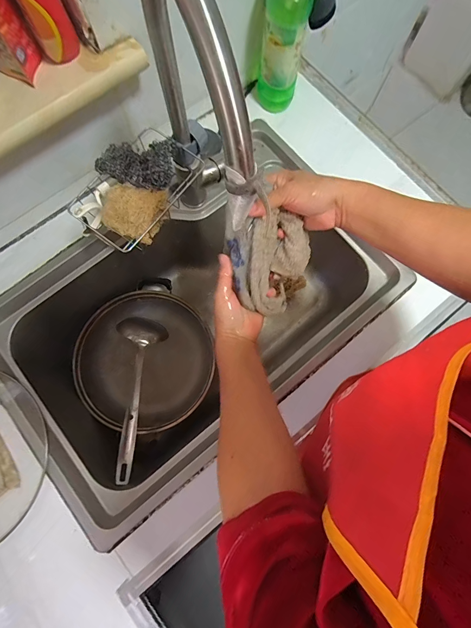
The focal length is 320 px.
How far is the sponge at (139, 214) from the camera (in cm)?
44.5
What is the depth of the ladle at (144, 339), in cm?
62.2
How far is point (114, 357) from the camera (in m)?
0.66
